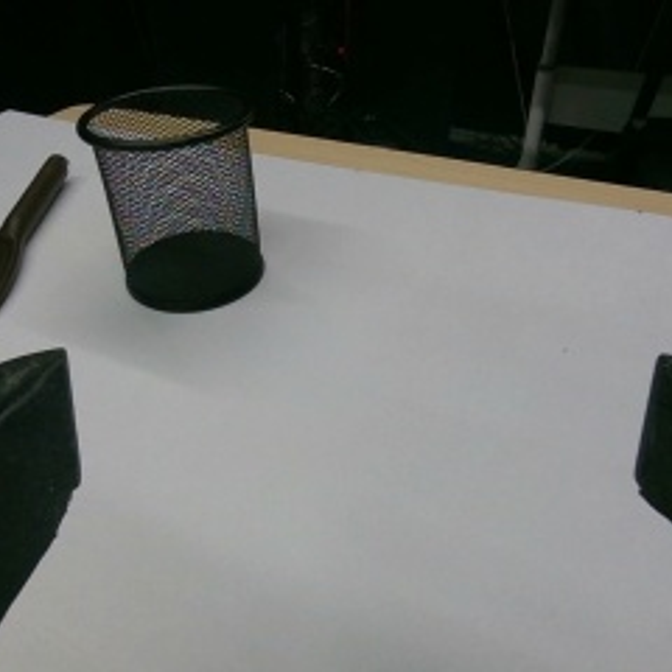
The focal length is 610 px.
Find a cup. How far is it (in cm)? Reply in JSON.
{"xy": [191, 217], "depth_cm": 30.7}
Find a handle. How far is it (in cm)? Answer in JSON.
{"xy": [32, 205], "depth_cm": 42.3}
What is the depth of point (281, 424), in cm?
27.2
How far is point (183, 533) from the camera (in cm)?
23.0
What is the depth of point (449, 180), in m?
0.502
